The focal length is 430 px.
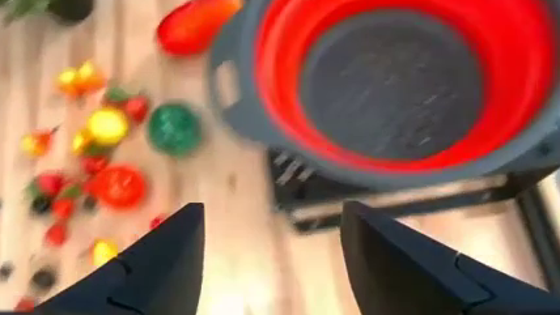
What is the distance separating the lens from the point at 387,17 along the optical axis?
34.4cm

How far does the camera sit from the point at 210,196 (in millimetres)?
476

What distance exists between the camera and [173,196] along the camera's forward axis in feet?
1.580

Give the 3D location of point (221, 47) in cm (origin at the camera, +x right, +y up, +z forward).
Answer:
(-3.9, 7.4, 28.3)

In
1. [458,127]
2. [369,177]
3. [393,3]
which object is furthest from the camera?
[393,3]

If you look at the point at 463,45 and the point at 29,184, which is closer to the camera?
the point at 463,45

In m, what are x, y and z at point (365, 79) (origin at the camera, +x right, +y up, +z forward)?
(0.065, 0.061, 0.335)

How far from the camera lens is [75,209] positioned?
19.37 inches

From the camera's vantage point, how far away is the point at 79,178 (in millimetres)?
504

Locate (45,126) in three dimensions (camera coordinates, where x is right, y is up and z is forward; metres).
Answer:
(-0.313, 0.042, 0.539)

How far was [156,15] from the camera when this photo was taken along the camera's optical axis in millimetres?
573

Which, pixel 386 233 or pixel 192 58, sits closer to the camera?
pixel 386 233

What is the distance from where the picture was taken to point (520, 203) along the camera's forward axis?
0.427 meters

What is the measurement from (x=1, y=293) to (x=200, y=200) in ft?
0.861

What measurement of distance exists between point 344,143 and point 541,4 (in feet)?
0.484

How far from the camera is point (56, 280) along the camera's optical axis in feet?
1.531

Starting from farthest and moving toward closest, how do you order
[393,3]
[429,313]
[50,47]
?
1. [50,47]
2. [393,3]
3. [429,313]

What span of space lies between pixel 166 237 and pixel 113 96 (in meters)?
0.481

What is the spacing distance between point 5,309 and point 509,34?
0.585 m

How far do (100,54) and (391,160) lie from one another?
1.440 ft

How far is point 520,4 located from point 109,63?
1.548ft

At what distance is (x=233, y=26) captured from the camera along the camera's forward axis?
0.944ft
